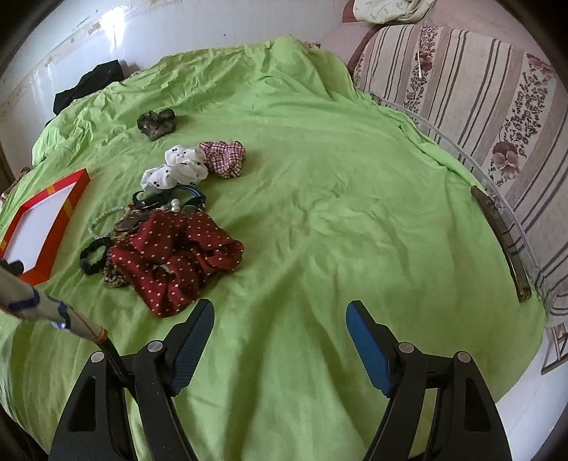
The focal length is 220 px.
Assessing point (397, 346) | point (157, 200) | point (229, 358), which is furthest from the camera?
point (157, 200)

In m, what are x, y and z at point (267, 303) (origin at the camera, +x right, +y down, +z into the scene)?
(-0.009, 0.042, 0.154)

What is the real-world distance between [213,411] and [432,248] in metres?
0.229

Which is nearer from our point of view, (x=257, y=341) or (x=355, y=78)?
(x=257, y=341)

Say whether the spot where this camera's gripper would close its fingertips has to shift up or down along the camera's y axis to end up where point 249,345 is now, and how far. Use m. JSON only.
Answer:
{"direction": "down", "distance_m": 0.030}

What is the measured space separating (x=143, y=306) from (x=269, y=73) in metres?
0.546

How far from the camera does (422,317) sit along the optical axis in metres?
0.138

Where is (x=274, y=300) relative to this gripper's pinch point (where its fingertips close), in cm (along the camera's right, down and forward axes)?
(-0.5, 0.4, 2.6)

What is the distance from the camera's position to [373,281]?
16.3 cm

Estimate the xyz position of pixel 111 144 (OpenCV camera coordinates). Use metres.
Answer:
(-0.431, -0.259, 0.390)

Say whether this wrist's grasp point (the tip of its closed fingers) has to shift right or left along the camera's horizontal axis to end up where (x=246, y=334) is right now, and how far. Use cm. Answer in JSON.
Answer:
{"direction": "left", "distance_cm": 2.3}

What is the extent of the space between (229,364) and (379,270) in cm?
13.7

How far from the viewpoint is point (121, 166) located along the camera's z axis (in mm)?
321

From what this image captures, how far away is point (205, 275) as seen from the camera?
0.155 metres

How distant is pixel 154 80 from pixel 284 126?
16.29 inches

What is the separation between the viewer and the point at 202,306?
98 millimetres

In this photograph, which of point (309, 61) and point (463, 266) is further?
point (309, 61)

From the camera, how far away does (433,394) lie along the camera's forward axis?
101mm

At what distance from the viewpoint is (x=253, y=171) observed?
278 mm

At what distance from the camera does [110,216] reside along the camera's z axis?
9.24 inches

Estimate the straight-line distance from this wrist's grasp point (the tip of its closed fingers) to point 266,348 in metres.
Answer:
0.033

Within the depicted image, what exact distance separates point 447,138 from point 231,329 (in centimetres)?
44.6

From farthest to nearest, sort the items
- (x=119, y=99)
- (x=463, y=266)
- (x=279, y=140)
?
1. (x=119, y=99)
2. (x=279, y=140)
3. (x=463, y=266)

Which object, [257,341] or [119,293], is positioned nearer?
[257,341]

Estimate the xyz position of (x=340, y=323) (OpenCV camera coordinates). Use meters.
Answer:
(0.043, 0.056, 0.143)

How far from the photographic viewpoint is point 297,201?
0.233 m

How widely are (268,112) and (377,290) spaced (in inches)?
16.50
